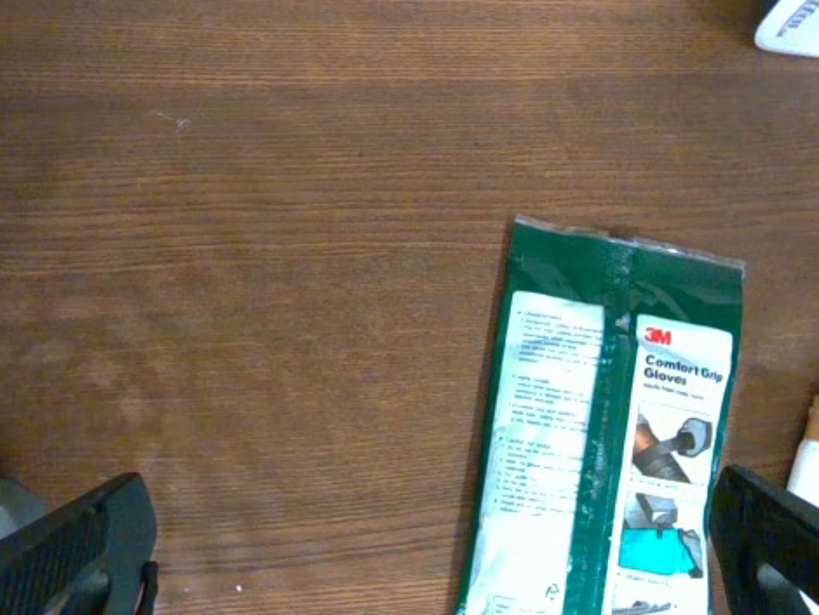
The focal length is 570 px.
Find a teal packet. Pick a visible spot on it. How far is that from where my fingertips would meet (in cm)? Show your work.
Where the fingertips would meet: at (430, 502), depth ~ 9.5 cm
Teal packet: at (621, 309), depth ~ 31.8 cm
Forward = object depth - fingertip depth = 31.8 - 9.5 = 22.3 cm
Right of the fingertips ~ 10.5 cm
Down from the fingertips ~ -3.0 cm
Straight-line distance = sqrt(forward**2 + right**2 + down**2) = sqrt(22.3**2 + 10.5**2 + (-3.0)**2) = 24.8 cm
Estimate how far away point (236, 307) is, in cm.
31.2
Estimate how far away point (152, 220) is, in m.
0.315
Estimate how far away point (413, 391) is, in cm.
31.4
